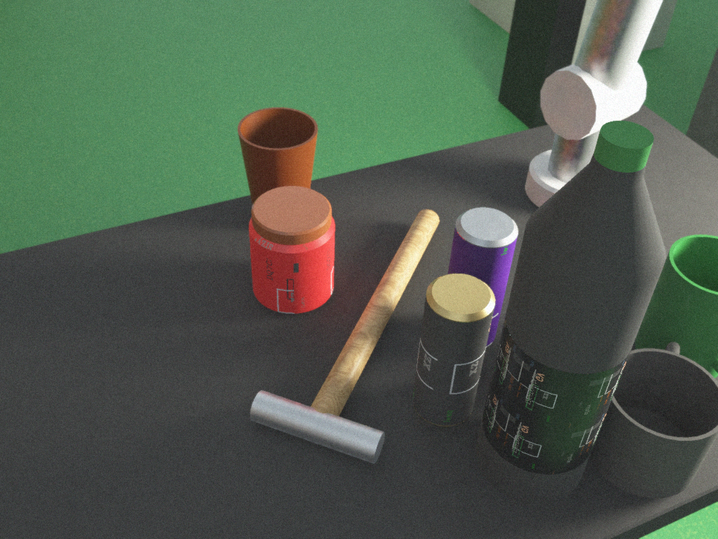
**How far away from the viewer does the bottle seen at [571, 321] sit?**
Roughly 50.0 cm from the viewpoint.

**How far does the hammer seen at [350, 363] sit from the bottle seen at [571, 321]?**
It comes to 24.9 cm.

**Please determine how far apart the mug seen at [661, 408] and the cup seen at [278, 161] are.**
Best guess: 42.2 cm.

